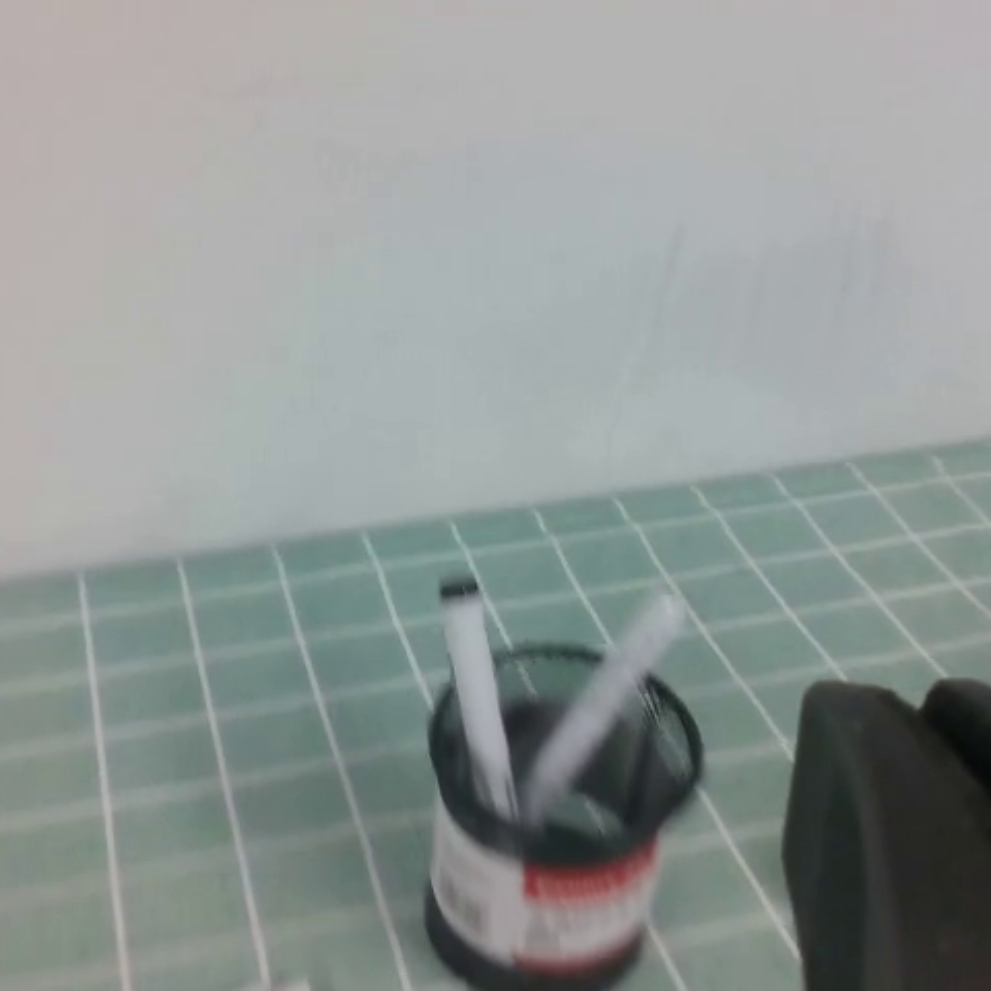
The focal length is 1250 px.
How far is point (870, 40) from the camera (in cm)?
57.6
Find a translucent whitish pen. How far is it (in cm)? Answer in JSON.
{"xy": [463, 608], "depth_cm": 39.5}
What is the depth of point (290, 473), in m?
0.634
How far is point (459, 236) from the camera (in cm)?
58.0
